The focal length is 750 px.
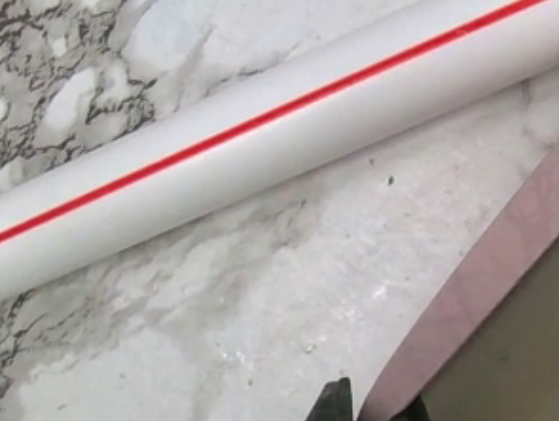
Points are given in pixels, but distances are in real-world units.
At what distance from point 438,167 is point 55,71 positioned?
10.9 cm

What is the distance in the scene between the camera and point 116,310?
0.22 meters

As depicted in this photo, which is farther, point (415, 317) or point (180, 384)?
point (180, 384)

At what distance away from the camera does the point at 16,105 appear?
22.7 centimetres

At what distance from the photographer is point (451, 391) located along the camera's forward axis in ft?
0.45

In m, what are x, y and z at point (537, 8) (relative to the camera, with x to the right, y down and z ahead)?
(0.054, -0.042, 0.155)

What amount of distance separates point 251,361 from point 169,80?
7.9 cm

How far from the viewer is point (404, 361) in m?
0.12

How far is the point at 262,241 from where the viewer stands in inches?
8.10

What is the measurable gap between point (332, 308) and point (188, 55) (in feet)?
0.25

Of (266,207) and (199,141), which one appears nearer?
(199,141)

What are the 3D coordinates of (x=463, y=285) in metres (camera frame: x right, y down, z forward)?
(0.029, 0.012, 0.116)

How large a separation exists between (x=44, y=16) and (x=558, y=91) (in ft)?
0.46

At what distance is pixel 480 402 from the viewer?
5.68 inches

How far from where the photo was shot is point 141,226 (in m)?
0.19

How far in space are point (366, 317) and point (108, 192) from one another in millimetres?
71

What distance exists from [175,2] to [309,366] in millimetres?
103

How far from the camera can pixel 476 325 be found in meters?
0.12

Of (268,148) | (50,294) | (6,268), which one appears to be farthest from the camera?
(50,294)

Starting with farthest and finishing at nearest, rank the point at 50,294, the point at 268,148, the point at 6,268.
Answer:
the point at 50,294, the point at 6,268, the point at 268,148

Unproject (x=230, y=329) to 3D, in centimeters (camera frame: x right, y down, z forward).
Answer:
(-1.3, 3.3, 21.0)

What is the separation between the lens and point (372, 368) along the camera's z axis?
0.20m
